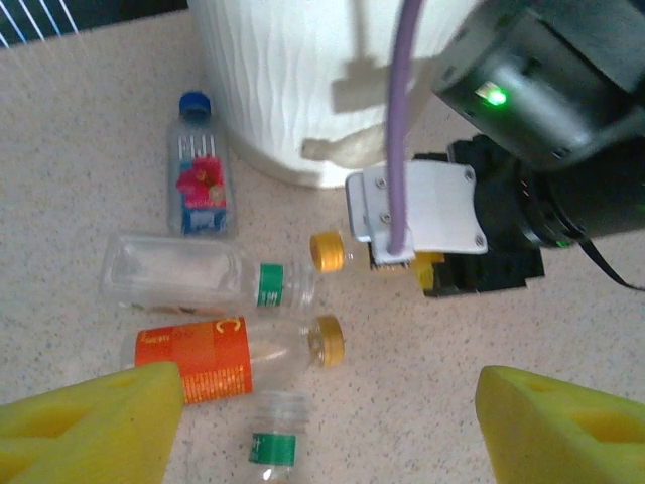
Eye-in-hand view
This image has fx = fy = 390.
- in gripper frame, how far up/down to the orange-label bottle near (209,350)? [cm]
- 11.8 cm down
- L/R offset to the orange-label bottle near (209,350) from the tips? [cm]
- 8.2 cm to the left
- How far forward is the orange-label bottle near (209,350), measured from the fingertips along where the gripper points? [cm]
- 13.8 cm
